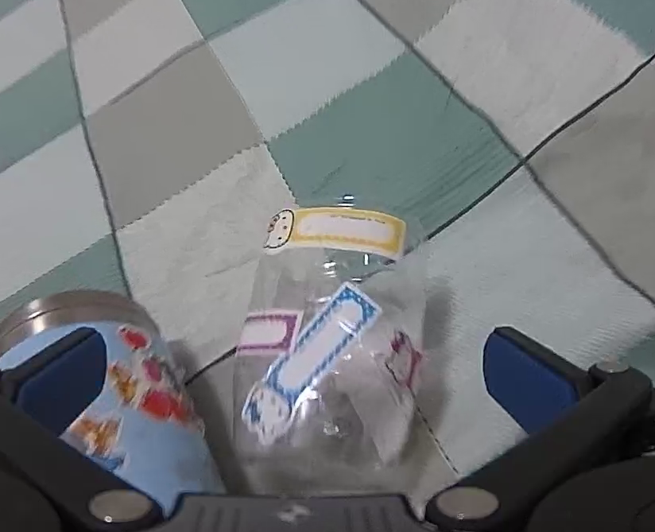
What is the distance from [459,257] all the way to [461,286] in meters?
0.014

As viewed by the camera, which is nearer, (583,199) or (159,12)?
(583,199)

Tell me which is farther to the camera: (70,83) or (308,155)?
(70,83)

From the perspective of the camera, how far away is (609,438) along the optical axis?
0.081 metres

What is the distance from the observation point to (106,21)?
1.356ft

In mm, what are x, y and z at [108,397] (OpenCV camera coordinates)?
(-73, 46, 189)

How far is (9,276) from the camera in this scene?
1.037ft

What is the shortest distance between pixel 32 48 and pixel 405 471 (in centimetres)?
42.7

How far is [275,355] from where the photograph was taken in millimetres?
189

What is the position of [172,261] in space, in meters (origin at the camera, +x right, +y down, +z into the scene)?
(-0.077, -0.002, 0.291)

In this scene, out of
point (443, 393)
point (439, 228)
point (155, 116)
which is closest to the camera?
point (443, 393)

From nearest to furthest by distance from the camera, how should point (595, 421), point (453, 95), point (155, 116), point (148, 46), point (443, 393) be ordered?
point (595, 421) < point (443, 393) < point (453, 95) < point (155, 116) < point (148, 46)

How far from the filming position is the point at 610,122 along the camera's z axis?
25.4 cm

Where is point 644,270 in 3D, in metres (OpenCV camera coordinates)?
(0.131, 0.006, 0.221)

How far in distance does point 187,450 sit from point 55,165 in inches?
9.32

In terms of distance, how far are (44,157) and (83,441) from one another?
248mm

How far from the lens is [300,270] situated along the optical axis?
0.665 ft

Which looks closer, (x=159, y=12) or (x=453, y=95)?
(x=453, y=95)

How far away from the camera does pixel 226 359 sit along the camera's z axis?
10.15 inches

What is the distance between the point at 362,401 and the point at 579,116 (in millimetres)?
175

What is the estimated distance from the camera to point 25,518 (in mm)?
56

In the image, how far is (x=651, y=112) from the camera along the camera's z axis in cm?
24.9

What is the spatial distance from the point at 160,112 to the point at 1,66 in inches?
7.84
